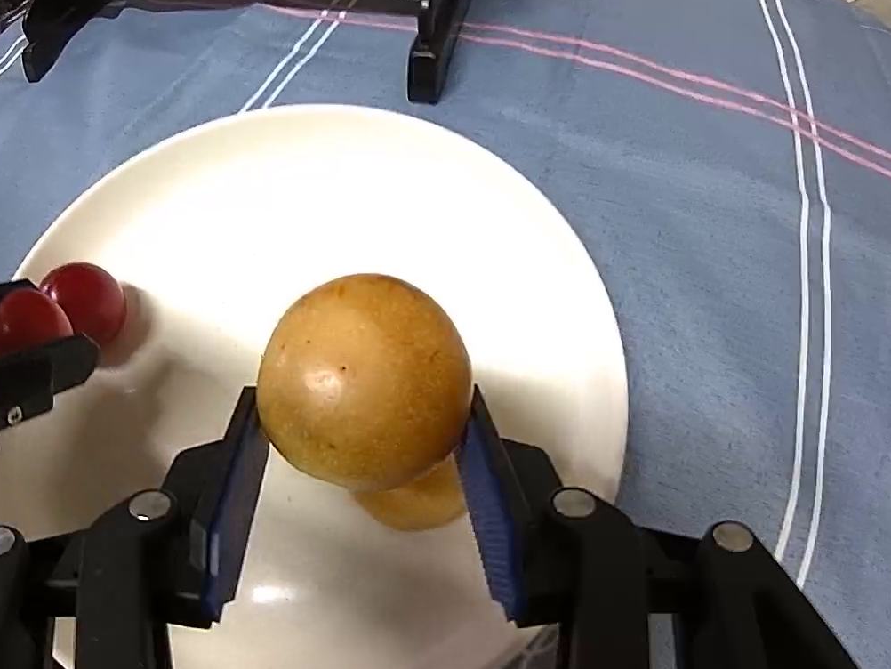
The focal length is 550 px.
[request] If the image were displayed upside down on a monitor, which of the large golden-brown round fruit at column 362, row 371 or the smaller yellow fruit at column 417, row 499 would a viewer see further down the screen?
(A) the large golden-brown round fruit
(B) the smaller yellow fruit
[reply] A
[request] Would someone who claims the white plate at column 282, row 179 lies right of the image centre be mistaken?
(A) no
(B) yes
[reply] B
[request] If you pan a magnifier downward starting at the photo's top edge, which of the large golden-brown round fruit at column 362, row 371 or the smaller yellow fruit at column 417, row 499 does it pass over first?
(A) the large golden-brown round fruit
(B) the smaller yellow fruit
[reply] A
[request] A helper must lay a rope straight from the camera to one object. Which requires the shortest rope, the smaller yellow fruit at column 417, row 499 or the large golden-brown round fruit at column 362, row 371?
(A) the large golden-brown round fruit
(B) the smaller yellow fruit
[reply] A
